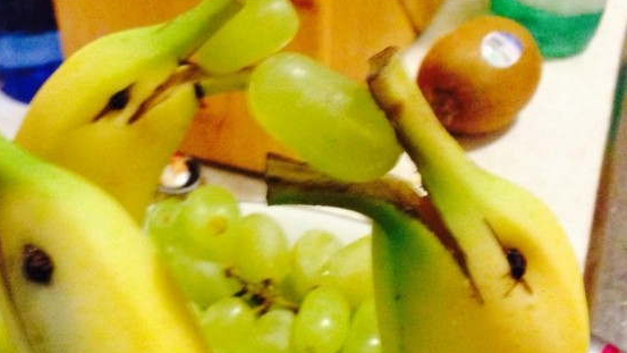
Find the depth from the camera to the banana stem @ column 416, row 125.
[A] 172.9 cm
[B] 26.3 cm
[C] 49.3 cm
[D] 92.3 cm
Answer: [B]
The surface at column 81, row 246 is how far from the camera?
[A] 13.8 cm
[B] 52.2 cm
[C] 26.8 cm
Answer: [C]
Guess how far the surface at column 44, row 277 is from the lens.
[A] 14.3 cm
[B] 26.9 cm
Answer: [B]
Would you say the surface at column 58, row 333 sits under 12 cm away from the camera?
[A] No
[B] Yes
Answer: [A]
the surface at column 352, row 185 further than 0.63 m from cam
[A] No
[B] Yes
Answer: [A]
